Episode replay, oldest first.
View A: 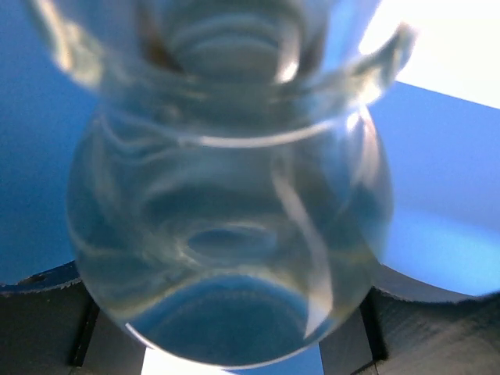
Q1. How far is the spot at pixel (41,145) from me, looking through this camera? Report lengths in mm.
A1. 194

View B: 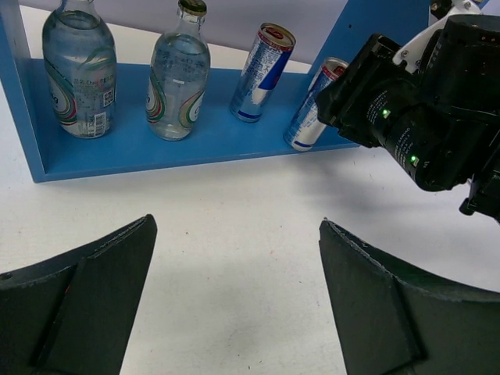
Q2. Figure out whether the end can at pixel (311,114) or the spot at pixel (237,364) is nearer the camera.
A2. spot at pixel (237,364)

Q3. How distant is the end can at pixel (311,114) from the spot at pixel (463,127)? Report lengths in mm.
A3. 241

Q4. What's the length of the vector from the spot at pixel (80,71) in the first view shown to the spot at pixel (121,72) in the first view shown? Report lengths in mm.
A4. 27

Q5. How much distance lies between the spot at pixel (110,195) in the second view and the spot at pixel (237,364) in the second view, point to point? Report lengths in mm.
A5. 223

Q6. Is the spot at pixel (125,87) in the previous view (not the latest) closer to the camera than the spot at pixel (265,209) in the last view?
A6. Yes.

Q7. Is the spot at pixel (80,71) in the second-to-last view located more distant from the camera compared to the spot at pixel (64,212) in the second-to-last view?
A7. Yes.

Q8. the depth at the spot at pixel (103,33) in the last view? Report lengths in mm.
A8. 290

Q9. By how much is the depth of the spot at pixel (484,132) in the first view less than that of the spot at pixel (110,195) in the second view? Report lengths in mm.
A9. 146

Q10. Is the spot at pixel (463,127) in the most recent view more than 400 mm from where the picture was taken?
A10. No.

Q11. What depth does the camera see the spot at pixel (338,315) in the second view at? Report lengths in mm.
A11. 119

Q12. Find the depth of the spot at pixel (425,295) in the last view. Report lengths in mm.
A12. 62

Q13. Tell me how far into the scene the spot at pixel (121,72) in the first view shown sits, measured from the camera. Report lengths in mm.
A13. 220

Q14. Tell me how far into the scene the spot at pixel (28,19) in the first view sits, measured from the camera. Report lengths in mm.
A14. 218

